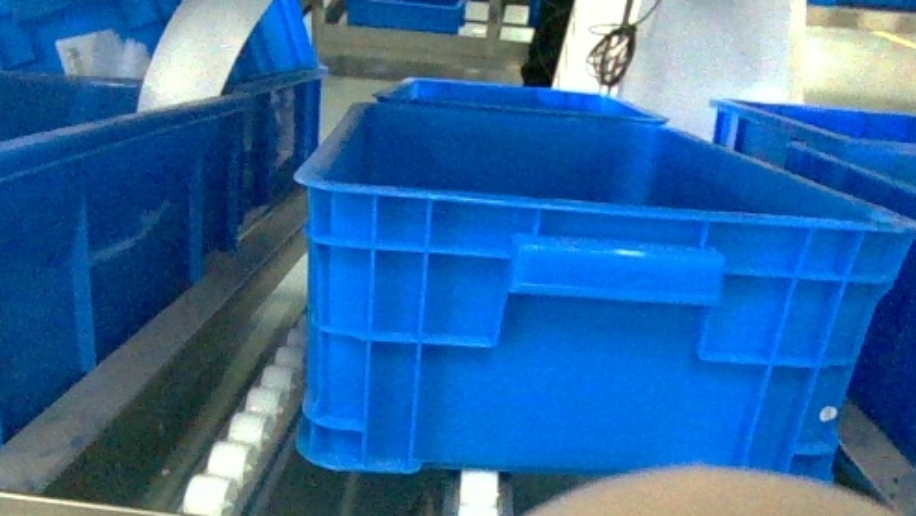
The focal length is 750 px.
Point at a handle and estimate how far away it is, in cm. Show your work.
Pixel: (553, 264)
Edge pixels: (511, 263), (722, 277)
Size in pixels = √((722 - 511)² + (277 - 263)²) = 211 px
Actual size ≈ 10.4 cm
Depth = focal length × actual size / size in pixels = 750 × 10.4 / 211 = 37.0 cm
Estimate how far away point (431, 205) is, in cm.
35.8
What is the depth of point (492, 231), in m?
0.367
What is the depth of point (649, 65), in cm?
141.0
